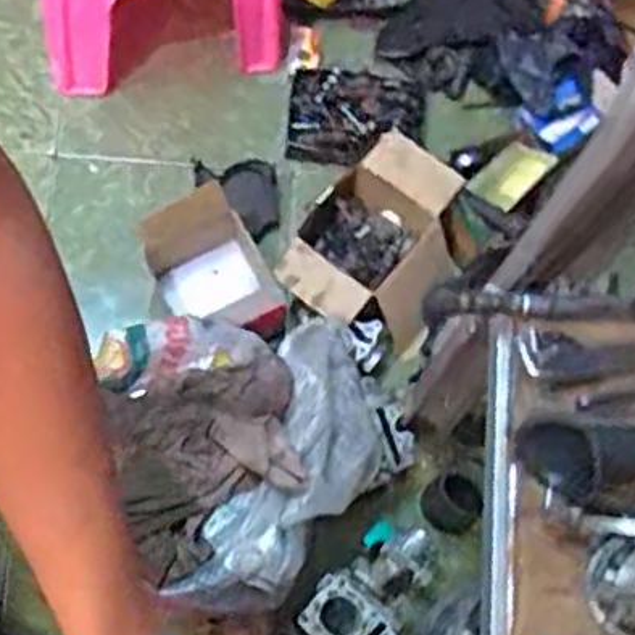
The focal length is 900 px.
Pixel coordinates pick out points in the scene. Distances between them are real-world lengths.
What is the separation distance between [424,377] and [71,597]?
1.007 meters

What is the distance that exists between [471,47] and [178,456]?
35.03 inches

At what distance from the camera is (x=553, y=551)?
0.846 m

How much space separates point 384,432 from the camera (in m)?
1.305

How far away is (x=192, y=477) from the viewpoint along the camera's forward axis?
1.144 m

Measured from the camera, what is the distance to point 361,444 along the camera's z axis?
50.33 inches

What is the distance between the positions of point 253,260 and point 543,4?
0.665 meters

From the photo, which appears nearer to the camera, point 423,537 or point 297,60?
point 423,537

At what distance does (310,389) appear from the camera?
1.231m

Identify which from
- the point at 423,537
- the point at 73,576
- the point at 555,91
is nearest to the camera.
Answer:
the point at 73,576

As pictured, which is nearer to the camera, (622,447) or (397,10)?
(622,447)

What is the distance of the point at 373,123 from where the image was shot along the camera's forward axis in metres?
1.548

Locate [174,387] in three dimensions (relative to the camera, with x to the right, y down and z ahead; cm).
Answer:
(-19.2, 9.6, 120.0)

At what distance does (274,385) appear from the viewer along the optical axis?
1232mm

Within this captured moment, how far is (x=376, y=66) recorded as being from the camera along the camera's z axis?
1671mm

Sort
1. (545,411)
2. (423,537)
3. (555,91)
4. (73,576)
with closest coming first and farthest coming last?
(73,576) < (545,411) < (423,537) < (555,91)

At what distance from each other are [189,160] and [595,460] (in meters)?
0.939

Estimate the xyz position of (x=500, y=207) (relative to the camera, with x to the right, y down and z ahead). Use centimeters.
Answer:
(26.7, -15.3, 147.2)

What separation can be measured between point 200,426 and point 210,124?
617mm

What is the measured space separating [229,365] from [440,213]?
42.7cm

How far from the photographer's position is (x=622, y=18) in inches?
64.18

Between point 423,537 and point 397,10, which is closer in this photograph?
point 423,537

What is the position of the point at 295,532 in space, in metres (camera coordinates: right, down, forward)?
(-0.028, 0.279, 1.143)
